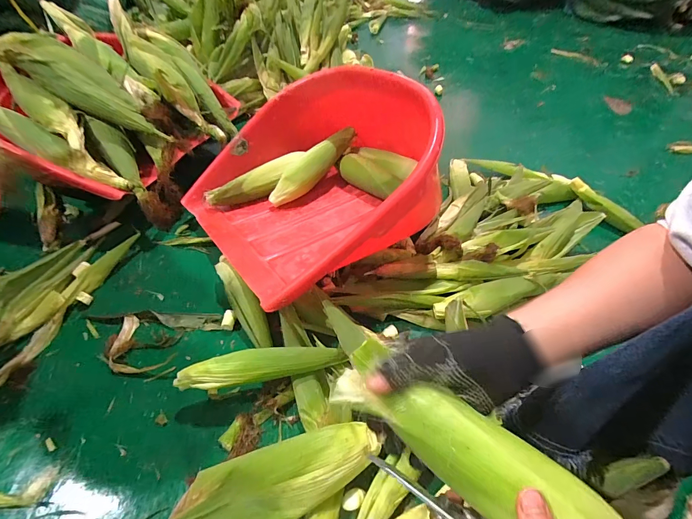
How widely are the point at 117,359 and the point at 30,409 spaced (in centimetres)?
12.9

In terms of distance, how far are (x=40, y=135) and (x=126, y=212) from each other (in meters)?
0.197

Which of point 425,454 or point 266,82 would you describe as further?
point 266,82

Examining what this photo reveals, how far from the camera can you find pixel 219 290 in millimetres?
617

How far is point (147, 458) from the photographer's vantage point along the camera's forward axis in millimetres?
453

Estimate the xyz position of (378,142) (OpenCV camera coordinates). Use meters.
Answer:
(0.078, -0.278, 0.799)

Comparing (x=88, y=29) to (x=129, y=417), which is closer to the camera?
(x=129, y=417)

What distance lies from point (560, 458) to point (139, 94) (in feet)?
3.075

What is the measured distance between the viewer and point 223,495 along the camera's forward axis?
1.246 feet

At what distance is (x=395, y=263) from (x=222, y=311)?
0.324 meters

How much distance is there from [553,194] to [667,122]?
1.967ft

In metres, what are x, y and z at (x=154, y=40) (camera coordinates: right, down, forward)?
(-0.491, -0.563, 0.866)

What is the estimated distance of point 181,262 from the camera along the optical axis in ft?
2.243

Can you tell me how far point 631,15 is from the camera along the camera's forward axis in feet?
4.886

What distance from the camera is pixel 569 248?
0.633 m

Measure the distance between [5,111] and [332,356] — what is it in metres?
0.801

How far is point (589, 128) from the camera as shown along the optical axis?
3.317 ft

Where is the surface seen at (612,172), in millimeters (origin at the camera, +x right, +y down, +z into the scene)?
(668, -217, 845)

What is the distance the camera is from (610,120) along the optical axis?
1.034m

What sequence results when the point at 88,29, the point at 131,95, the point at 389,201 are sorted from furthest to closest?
the point at 88,29
the point at 131,95
the point at 389,201

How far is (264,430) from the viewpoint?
1.576ft

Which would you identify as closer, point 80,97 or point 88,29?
point 80,97

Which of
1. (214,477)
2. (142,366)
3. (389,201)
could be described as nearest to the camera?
(214,477)
